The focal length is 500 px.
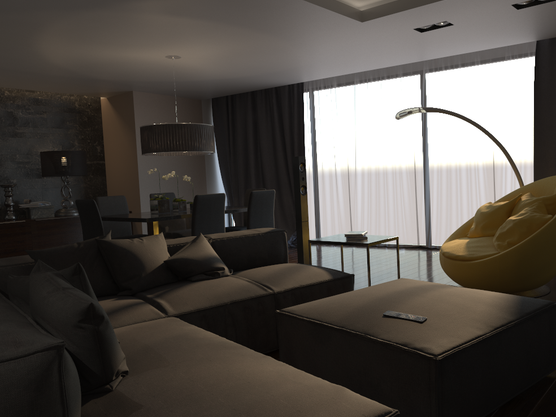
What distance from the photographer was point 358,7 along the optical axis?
15.4ft

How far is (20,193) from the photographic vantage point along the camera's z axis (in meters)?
7.61

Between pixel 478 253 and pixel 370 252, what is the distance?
2.93m

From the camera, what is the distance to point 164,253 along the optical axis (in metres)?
3.37

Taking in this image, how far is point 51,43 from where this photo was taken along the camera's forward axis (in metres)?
5.13

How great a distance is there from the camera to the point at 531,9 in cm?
423

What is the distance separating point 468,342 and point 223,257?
2.14 m

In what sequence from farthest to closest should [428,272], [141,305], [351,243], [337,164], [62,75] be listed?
[337,164], [62,75], [428,272], [351,243], [141,305]

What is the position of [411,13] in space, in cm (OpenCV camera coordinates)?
(119, -174, 433)

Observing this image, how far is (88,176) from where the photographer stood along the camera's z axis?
8299mm

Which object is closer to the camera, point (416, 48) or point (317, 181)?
point (416, 48)

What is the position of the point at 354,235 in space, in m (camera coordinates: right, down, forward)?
(0.62, 0.22, 3.96)

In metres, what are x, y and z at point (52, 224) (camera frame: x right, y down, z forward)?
(-3.06, 0.21, 7.22)

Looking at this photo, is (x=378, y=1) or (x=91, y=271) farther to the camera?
(x=378, y=1)

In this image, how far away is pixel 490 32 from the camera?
4936 millimetres

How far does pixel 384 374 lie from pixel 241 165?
22.2 feet

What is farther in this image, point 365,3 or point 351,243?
point 365,3

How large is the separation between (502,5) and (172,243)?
11.1ft

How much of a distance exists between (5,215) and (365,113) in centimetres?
518

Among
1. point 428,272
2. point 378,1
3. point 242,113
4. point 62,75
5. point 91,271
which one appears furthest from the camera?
point 242,113

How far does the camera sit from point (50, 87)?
24.2ft

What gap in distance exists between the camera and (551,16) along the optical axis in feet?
14.5

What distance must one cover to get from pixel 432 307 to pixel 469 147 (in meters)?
4.59
